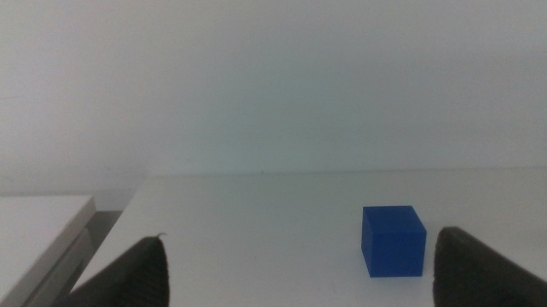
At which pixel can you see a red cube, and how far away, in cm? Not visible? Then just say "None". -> None
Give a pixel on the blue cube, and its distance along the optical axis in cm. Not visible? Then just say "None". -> [394, 239], 40.9 centimeters
